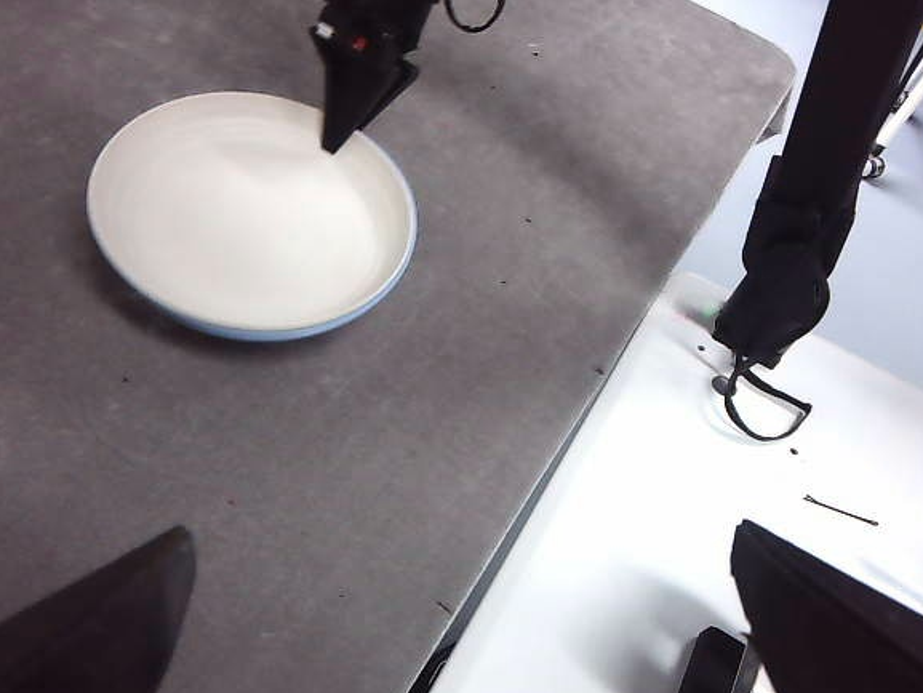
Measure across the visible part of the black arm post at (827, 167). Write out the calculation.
True size ≈ 5.1 cm
Opposite edges: (784, 151), (859, 179)
Size in the image = √((859 - 784)² + (179 - 151)²) = 80 px
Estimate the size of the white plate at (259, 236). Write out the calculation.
True size ≈ 22.0 cm
Opposite edges: (90, 216), (415, 216)
Size in the image = 415 - 90 = 325 px
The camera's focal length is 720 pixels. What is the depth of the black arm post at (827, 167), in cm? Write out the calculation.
Depth = focal length × true size / size in the image = 720 × 5.1 / 80 = 45.9 cm
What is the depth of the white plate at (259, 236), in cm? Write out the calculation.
Depth = focal length × true size / size in the image = 720 × 22.0 / 325 = 48.7 cm
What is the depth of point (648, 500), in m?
0.494
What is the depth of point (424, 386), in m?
0.512
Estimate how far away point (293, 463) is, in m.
0.459
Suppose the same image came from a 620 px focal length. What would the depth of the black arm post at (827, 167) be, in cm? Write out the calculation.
Depth = focal length × true size / size in the image = 620 × 5.1 / 80 = 39.5 cm
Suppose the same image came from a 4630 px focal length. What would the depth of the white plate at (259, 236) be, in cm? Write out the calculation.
Depth = focal length × true size / size in the image = 4630 × 22.0 / 325 = 313.4 cm
